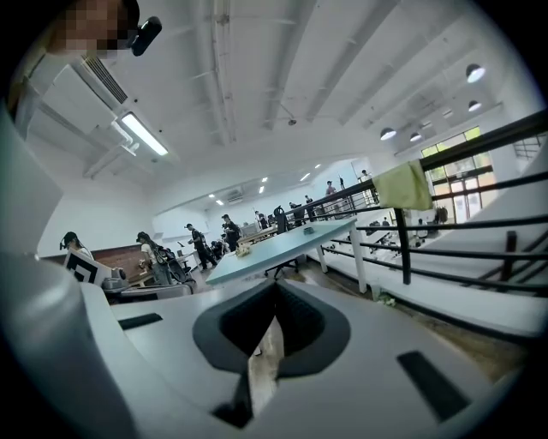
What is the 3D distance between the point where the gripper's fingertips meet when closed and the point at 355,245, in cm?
114.2

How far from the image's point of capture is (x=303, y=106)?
306.2 cm

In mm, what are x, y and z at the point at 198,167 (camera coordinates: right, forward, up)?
(-2099, 3140, 1385)

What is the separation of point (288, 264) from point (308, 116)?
427.0 centimetres

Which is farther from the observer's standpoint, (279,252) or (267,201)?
(267,201)

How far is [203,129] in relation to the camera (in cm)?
252.3

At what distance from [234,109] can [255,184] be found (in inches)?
137.16

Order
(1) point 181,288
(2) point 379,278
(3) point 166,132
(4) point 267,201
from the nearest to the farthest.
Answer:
(1) point 181,288
(2) point 379,278
(3) point 166,132
(4) point 267,201

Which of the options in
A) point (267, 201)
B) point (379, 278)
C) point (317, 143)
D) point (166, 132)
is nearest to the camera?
point (379, 278)

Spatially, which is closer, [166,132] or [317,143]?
[166,132]

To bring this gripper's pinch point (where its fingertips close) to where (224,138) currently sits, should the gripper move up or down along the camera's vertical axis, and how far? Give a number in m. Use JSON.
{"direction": "up", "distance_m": 2.134}

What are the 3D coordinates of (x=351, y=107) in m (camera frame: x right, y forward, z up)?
(2.616, 3.206, 3.741)

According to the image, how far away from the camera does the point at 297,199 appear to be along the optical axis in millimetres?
5993

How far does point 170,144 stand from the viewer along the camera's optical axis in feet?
7.866

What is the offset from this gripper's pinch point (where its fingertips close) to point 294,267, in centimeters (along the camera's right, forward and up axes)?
(35.3, 206.3, -82.5)

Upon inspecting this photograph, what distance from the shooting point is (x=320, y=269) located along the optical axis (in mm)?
1804

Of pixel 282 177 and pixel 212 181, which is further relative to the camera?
pixel 282 177

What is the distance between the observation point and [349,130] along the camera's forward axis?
4.156 metres

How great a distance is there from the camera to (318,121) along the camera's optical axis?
12.540 feet

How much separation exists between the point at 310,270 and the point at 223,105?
342.1 cm

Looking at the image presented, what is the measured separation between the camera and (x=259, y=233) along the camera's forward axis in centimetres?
292.9

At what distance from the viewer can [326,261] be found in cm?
179.2

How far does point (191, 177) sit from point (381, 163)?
6980mm

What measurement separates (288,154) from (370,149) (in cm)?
376.5

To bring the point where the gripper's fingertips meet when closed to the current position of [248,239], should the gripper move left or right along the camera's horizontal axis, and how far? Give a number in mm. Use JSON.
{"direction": "left", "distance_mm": 561}

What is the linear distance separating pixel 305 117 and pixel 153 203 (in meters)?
5.238

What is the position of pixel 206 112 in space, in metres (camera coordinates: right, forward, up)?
(-1.443, 2.127, 2.244)
